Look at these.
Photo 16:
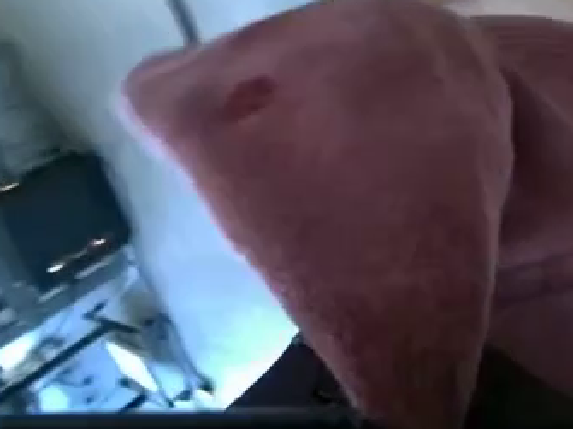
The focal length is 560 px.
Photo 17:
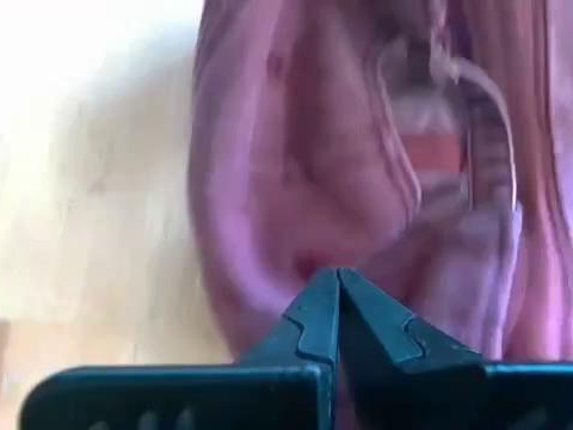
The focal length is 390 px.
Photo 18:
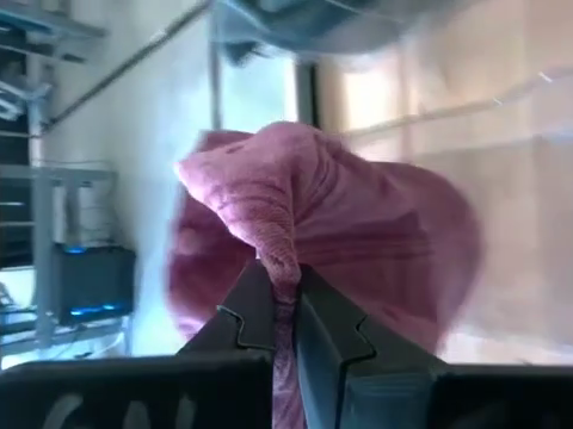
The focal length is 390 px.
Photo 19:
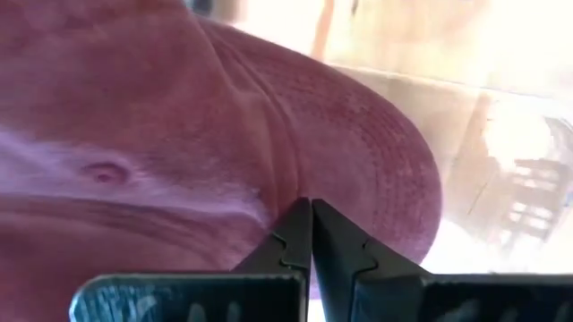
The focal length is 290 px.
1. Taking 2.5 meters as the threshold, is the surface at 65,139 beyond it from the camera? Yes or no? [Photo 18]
yes
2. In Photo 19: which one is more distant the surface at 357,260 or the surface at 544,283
Between the surface at 357,260 and the surface at 544,283, the greater distance from the camera belongs to the surface at 357,260.
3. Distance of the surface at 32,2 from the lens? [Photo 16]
The distance between the camera and the surface at 32,2 comes out to 2.2 meters.
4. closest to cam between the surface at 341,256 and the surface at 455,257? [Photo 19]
Of the surface at 341,256 and the surface at 455,257, the lower depth value goes to the surface at 341,256.
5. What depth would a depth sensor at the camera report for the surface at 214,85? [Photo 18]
Measured from the camera, the surface at 214,85 is 2.0 meters away.
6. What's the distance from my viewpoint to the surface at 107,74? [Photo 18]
In camera coordinates, the surface at 107,74 has a depth of 3.0 meters.
